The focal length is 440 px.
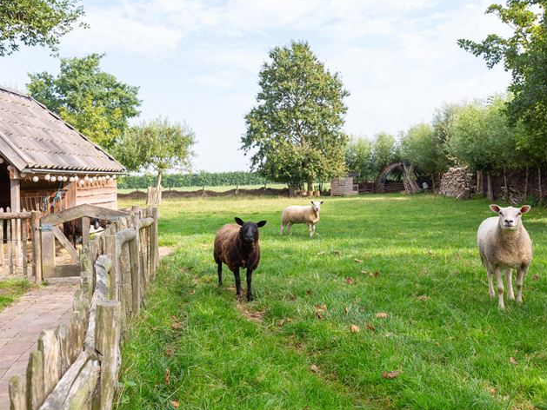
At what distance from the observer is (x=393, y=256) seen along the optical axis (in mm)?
10878

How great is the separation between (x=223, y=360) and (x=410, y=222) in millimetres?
15677

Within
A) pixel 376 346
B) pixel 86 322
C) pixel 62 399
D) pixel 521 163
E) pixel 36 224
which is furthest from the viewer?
pixel 521 163

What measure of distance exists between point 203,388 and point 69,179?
11263 millimetres

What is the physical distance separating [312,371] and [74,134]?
603 inches

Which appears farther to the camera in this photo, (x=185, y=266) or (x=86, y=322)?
(x=185, y=266)

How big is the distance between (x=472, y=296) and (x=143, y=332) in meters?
5.26

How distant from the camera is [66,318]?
22.2 feet

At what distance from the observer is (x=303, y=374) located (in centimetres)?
468

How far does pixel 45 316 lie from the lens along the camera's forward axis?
6.87 meters

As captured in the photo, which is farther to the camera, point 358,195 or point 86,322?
point 358,195

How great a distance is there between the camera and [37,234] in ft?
30.0

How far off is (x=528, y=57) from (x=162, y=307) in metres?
15.9

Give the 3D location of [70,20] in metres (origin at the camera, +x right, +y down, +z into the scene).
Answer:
(-9.08, -8.29, 19.83)

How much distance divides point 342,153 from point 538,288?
43719 mm

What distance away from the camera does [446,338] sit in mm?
5400

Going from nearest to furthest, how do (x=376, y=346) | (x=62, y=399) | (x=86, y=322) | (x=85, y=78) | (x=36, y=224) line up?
(x=62, y=399) < (x=86, y=322) < (x=376, y=346) < (x=36, y=224) < (x=85, y=78)

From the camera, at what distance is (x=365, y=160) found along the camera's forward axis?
62.2 meters

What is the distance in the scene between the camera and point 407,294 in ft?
24.6

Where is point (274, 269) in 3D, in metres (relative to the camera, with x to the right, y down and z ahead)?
(0.02, 1.44, 9.72)

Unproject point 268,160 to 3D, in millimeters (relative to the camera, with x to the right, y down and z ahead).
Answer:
(-560, -4953, 48273)

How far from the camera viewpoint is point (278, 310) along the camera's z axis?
6.82 metres

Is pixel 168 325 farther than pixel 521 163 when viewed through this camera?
No
